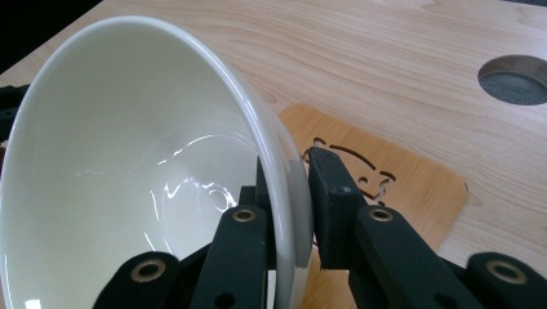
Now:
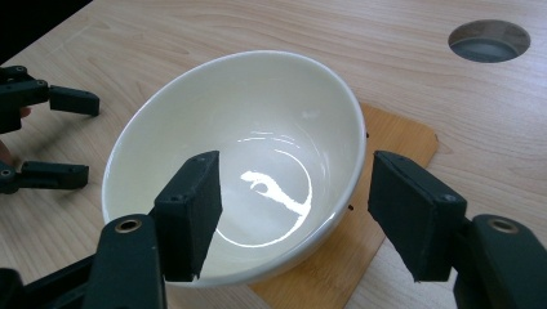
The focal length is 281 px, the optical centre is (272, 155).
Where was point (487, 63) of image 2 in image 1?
[519, 105]
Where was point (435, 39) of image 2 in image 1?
[465, 73]
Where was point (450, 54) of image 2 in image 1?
[481, 92]
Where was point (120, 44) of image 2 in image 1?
hidden
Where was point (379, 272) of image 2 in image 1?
out of view
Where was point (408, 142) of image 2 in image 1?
[436, 190]
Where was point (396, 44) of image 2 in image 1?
[423, 76]
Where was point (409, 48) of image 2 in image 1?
[437, 81]
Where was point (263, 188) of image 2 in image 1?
moved
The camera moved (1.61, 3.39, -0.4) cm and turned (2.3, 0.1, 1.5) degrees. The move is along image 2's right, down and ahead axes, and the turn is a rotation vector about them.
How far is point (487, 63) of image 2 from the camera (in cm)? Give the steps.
Match in image 1: (519, 105)
Lens distortion: small
Without the rotation = (519, 105) rotated by (-2.3, -0.1, -1.5) degrees = (515, 110)
Parallax in y = 110 - 63 = 47 px
Pixels from centre = 110 - 155 = -45 px
Depth = (focal length * move down - pixels from centre * move ahead) / parallax = (281 * 3.39 - (-45) * (-0.4)) / 47 = (952.59 - 18) / 47 = 934.59 / 47 = 19.9 cm
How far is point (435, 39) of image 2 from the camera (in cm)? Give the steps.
Match in image 1: (465, 73)
Lens distortion: small
Without the rotation = (465, 73) rotated by (-2.3, -0.1, -1.5) degrees = (460, 80)
Parallax in y = 80 - 39 = 41 px
Pixels from centre = 80 - 155 = -75 px
Depth = (focal length * move down - pixels from centre * move ahead) / parallax = (281 * 3.39 - (-75) * (-0.4)) / 41 = (952.59 - 30) / 41 = 922.59 / 41 = 22.5 cm
